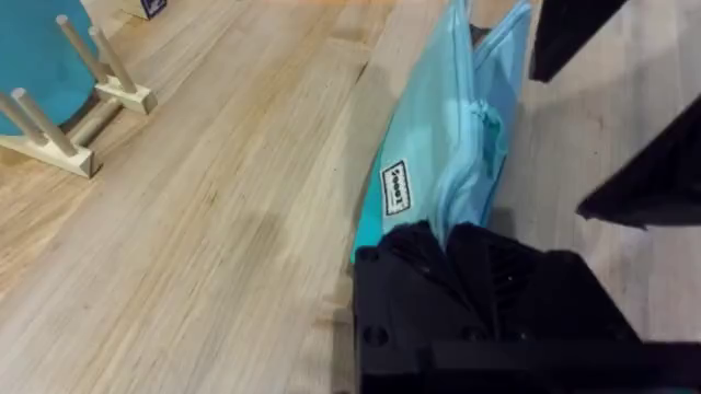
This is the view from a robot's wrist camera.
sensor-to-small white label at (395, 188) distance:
22.3 cm.
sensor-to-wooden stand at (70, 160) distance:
27.6 cm.
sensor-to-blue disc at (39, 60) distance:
27.4 cm.
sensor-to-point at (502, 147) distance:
22.6 cm.
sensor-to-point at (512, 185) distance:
30.3 cm.
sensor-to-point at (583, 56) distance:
38.3 cm.
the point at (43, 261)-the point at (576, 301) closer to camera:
The point at (576, 301).
